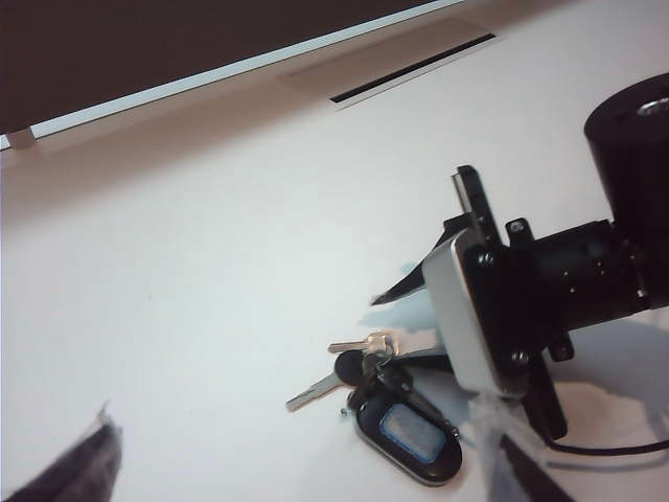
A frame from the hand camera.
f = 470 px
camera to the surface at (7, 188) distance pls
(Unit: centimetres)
The depth is 44.1 centimetres.

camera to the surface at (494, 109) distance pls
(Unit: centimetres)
The depth is 61.0 centimetres.

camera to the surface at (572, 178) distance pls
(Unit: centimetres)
The depth is 51.1 centimetres.

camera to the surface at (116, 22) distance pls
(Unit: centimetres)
The depth is 48.3 centimetres.

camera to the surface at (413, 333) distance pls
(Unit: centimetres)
The depth is 35.4 centimetres.

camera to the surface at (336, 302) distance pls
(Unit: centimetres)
The depth is 37.0 centimetres.

